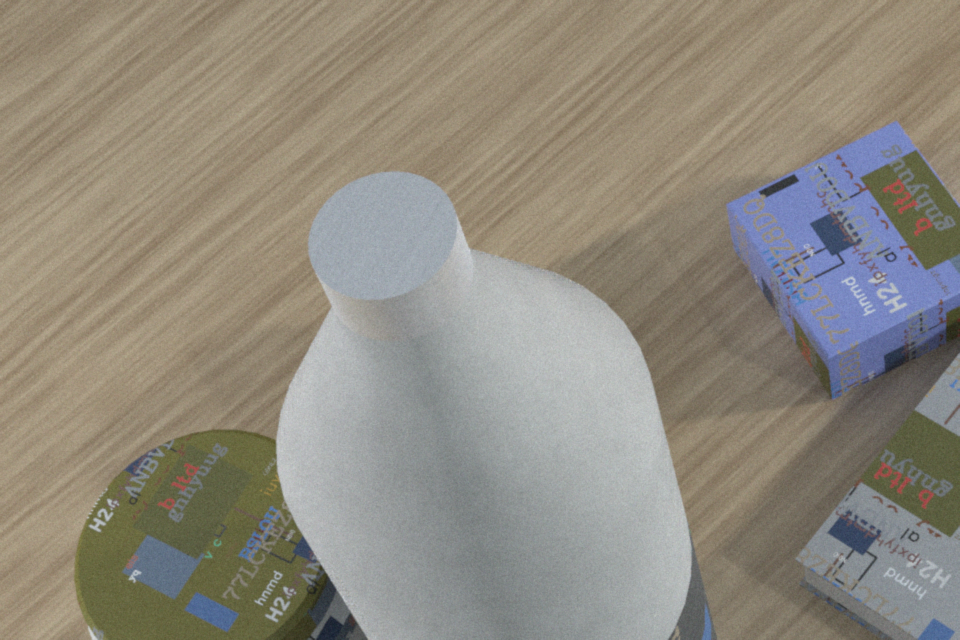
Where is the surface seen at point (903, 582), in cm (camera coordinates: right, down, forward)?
(13.5, 8.3, 65.1)

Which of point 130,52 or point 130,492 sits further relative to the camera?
point 130,52

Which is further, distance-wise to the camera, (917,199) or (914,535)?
(917,199)

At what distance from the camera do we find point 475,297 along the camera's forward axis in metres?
0.41

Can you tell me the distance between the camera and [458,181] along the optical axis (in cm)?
79.3

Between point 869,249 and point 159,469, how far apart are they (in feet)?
0.85

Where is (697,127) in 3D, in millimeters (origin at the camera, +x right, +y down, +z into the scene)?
(83, -74, 784)

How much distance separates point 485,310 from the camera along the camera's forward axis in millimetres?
418

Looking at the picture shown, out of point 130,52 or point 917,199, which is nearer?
point 917,199

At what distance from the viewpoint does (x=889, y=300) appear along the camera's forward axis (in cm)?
69.4

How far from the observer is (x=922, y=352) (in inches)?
28.05

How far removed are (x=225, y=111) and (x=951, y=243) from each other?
30.2 centimetres

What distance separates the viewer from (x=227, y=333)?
2.549ft

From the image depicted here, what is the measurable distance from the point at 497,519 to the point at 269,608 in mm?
154

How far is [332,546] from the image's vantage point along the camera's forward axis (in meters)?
0.45

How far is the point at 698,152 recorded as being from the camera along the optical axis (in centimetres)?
77.8

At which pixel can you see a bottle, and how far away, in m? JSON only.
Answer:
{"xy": [478, 441], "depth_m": 0.424}

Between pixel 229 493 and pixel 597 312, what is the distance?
0.17 meters
